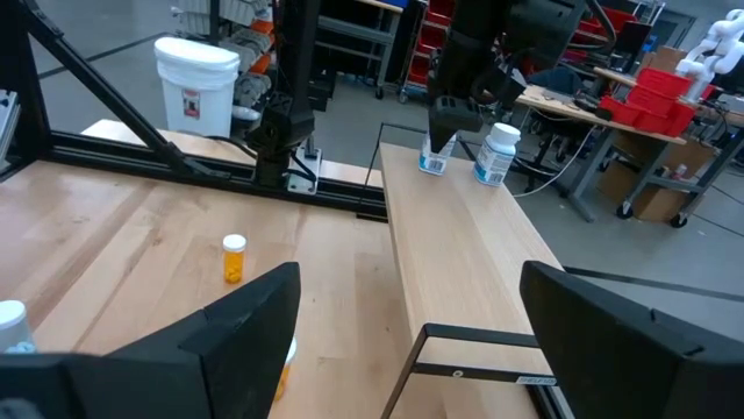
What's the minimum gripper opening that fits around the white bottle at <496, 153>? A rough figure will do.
5 centimeters.
